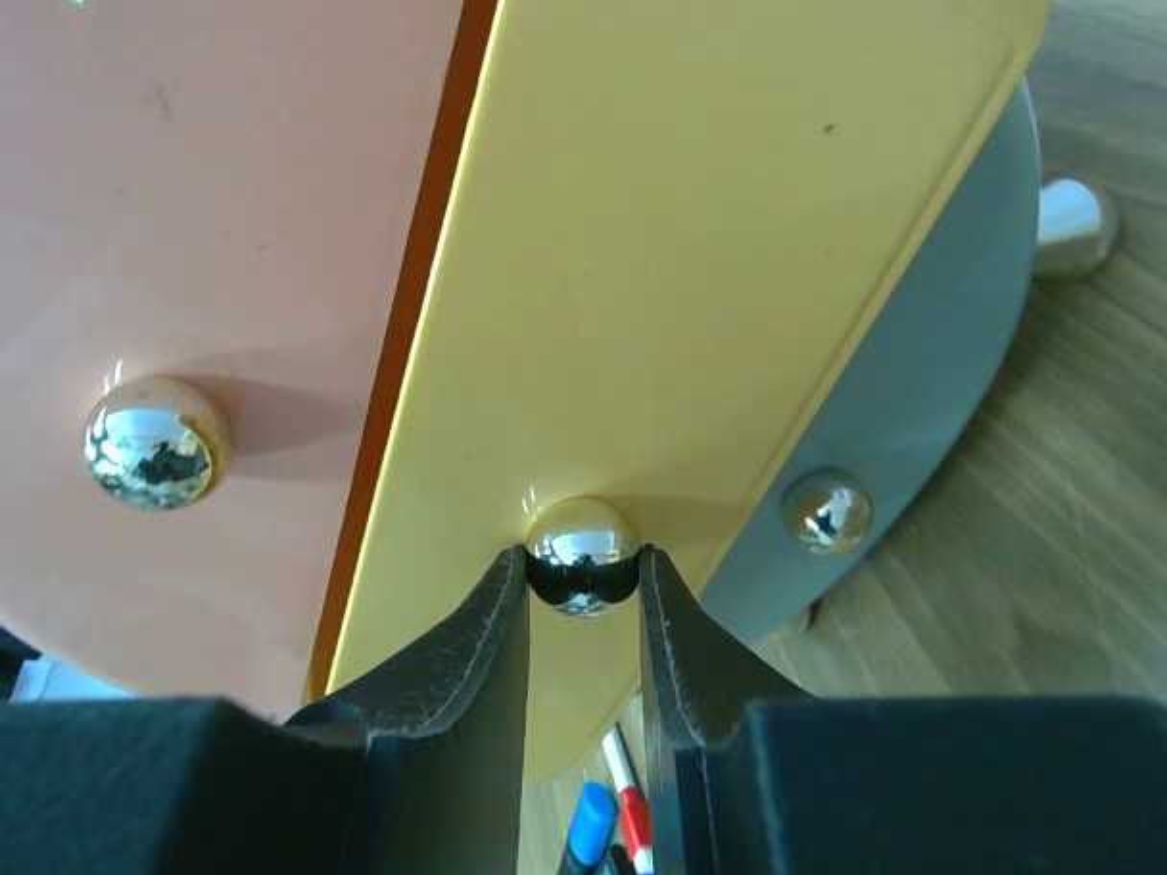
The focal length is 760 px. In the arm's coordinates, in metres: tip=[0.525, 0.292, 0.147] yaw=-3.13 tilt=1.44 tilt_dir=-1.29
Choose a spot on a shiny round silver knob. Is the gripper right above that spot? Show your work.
Shiny round silver knob: at (582, 545)
Going straight down, the gripper lands at: (1023, 617)
Offset right in the image ≈ 0.014 m, ignoring height (the point only appears left of the landing spot because of the viewpoint)
Offset up in the image ≈ -0.001 m
Image right, in the arm's axes = (cos(yaw), sin(yaw)) = (cos(-3.13), sin(-3.13)) = (-1.000, -0.012)
Image up, in the arm's axes = (-sin(yaw), cos(yaw)) = (0.012, -1.000)
Move = offset right × image right + offset up × image up = 0.014 × (-1.000, -0.012) + (-0.001) × (0.012, -1.000) = (-0.014, 0.001) m
Goal = tip + move = (0.525, 0.292) + (-0.014, 0.001) = (0.511, 0.293) m
Length of the move = √((-0.014)² + 0.001²) = 0.014 m
Lined up (within 0.02 m)? 0.014 < 0.02, so yes
